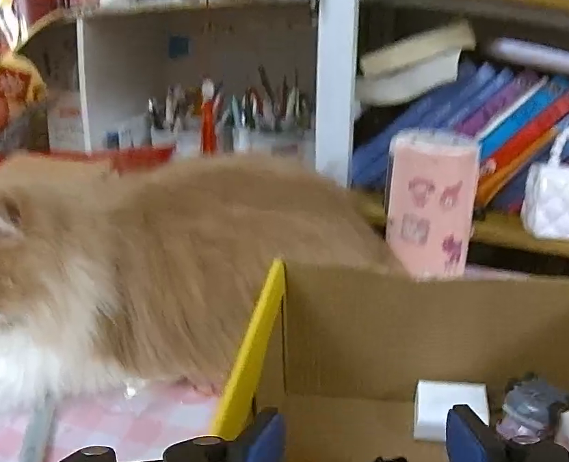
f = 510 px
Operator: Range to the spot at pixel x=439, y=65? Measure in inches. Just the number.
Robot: 21.6
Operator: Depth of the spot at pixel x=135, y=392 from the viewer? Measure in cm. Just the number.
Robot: 38.6
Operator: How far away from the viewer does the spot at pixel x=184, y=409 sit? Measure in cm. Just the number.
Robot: 37.0
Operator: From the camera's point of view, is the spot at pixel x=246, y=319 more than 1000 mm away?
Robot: No
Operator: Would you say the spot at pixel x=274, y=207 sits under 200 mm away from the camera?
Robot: No
